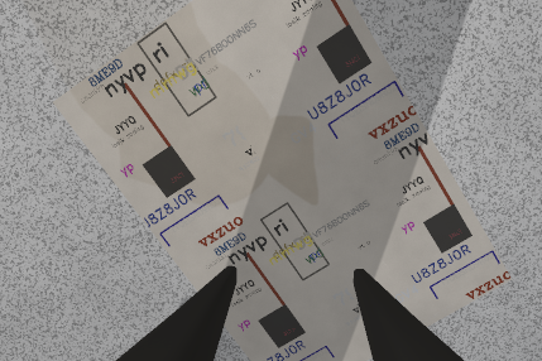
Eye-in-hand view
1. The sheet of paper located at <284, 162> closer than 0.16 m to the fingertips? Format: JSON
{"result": true}
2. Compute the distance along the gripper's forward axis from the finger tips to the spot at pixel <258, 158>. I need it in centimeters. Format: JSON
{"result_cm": 7.1}
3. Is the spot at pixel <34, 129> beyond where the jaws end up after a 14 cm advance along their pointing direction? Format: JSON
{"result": false}
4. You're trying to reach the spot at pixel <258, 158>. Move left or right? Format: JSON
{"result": "left"}
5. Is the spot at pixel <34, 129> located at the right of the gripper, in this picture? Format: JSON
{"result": false}
